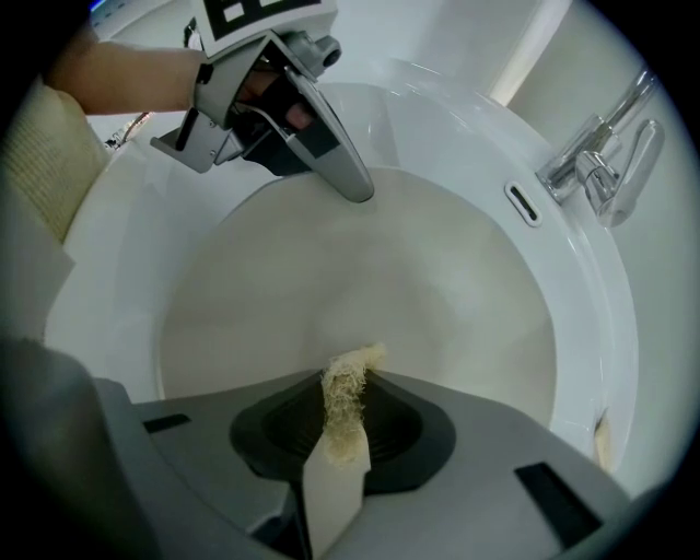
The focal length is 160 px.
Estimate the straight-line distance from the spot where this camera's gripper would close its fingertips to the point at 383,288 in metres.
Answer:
0.103

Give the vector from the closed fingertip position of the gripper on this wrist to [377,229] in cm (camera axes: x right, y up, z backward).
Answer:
(3.9, 11.3, -6.3)

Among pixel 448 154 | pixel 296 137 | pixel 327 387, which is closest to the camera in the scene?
pixel 296 137

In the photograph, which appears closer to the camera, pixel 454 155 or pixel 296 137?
pixel 296 137

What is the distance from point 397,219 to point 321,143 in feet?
0.369

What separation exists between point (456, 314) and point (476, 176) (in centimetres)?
16.6

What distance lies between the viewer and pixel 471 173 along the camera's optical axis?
0.146m

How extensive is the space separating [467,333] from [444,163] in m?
0.217

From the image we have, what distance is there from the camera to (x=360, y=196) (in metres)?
0.123

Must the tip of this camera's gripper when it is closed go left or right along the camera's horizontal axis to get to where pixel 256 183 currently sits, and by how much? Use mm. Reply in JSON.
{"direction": "left", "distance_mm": 116}

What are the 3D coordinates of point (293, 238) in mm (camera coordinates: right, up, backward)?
(-47, 40, -137)

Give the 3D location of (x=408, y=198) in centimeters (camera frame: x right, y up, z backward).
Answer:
(6.2, 9.0, -15.4)

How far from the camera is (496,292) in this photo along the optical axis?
0.152m

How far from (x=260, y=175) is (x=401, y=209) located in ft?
0.626

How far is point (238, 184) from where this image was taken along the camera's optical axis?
17.5 cm

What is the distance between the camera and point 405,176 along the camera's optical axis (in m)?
0.141

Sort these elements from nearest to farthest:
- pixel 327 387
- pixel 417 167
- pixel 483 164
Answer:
1. pixel 327 387
2. pixel 483 164
3. pixel 417 167

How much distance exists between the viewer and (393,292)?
18.7cm

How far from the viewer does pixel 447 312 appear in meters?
0.181

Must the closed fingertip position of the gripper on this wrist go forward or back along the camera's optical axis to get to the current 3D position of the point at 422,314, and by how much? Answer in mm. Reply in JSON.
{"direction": "forward", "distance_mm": 78}

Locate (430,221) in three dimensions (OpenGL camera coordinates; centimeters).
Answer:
(9.0, 7.0, -16.4)

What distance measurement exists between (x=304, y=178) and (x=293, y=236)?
0.049 meters

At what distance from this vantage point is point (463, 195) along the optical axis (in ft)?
0.543

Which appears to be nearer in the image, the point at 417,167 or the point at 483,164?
the point at 483,164

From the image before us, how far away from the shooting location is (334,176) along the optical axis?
0.103m

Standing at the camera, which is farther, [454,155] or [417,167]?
[417,167]

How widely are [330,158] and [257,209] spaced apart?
6.3 cm
